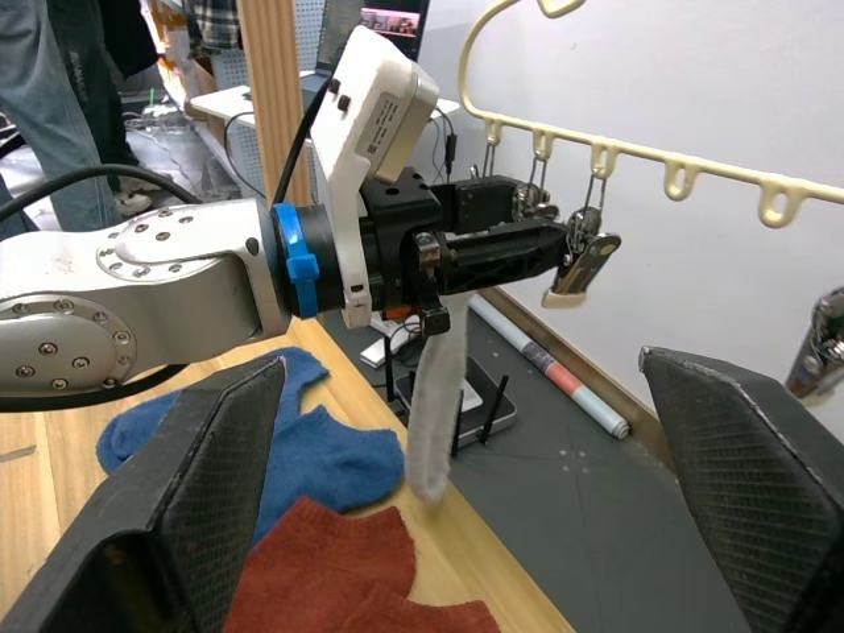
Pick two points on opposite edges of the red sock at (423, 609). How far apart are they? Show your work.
Physical span ≈ 7.2 cm
Endpoints: (358, 609), (487, 609)
Apparent span = 487 − 358 = 129 px
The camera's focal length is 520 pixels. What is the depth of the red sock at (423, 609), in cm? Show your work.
Depth = focal length × physical span ÷ apparent span = 520 × 7.2 ÷ 129 = 29.0 cm
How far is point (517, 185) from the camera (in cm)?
24.8
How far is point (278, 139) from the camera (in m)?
0.508
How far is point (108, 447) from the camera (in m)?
0.371
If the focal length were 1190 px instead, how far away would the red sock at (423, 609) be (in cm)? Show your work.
Depth = focal length × physical span ÷ apparent span = 1190 × 7.2 ÷ 129 = 66.4 cm
